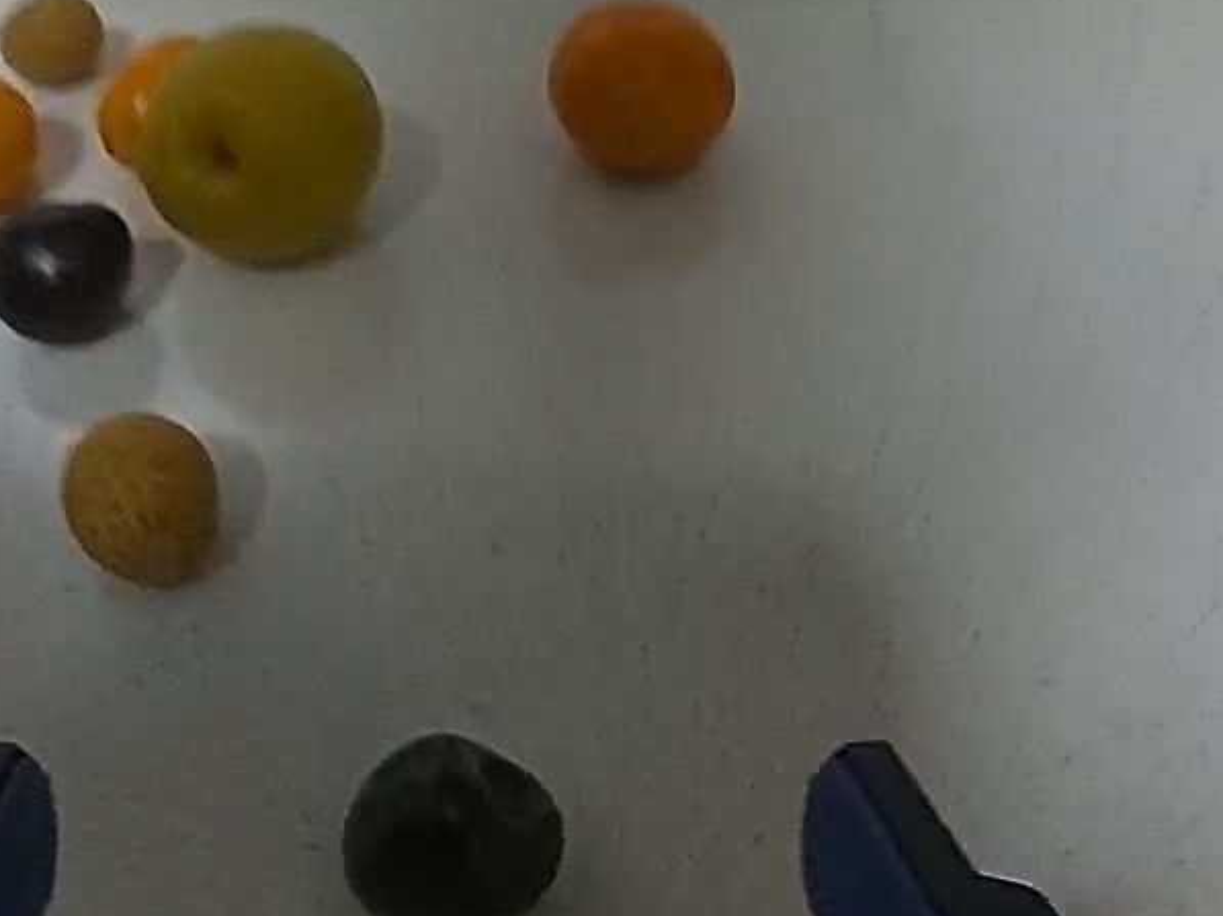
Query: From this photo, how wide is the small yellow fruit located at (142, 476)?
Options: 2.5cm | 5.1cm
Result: 2.5cm
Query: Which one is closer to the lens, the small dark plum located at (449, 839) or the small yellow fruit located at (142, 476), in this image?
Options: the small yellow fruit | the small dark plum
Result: the small dark plum
